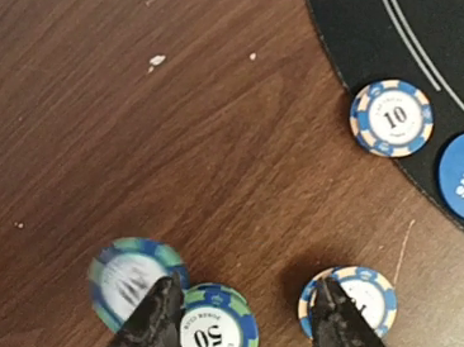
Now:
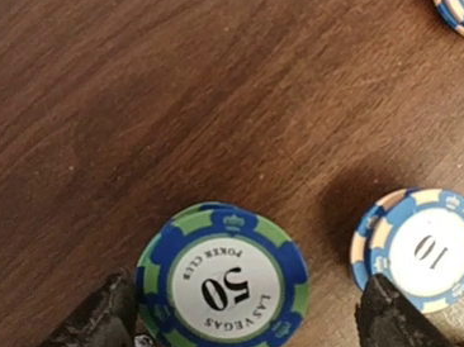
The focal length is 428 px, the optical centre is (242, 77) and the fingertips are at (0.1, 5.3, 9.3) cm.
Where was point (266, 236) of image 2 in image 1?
[235, 309]
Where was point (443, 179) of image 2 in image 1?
[368, 257]
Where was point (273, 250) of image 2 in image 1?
[237, 318]
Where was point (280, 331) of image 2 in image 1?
out of view
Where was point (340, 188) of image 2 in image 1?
[294, 268]
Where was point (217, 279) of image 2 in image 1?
[204, 331]
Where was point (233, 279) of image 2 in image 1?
[213, 332]
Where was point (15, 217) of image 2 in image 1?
[72, 301]
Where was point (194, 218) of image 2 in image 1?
[194, 294]
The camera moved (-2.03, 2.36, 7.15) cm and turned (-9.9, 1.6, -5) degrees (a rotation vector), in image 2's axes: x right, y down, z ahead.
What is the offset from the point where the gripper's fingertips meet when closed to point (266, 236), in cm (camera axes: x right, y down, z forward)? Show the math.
Match in image 1: (235, 309)
Lens distortion: too large to triangulate
Depth ≈ 9.0 cm
Right of the camera ≈ 0.5 cm
Down from the camera ≈ 3.5 cm
Offset = (right, down, depth) − fingertips = (0.5, 3.5, 9.0) − (0.1, 5.3, 9.3) = (0.4, -1.8, -0.3) cm
Would the fingertips close on that exact spot? maybe
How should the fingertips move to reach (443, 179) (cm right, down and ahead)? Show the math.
Match in image 1: (368, 257)
Lens distortion: significant, but it mostly cancels in the depth
With the camera's turn undone = (368, 257) rotated by (9.9, -1.6, 5) degrees = (336, 183)
Shift in x = 336 − 443 = -107 px
Pixels from centre = 336 − 242 = 94 px
Depth = (focal length × move right − pixels from centre × move ahead) / shift = (428 × (-2.03) − 94 × 7.15) / (-107) = (-868.84 − 672.1) / (-107) = -1540.94 / (-107) = 14.4 cm
Right of the camera ≈ 7.4 cm
Down from the camera ≈ 3.8 cm
Offset = (right, down, depth) − fingertips = (7.4, 3.8, 14.4) − (0.1, 5.3, 9.3) = (7.3, -1.5, 5.1) cm
Would the fingertips close on that exact spot? no
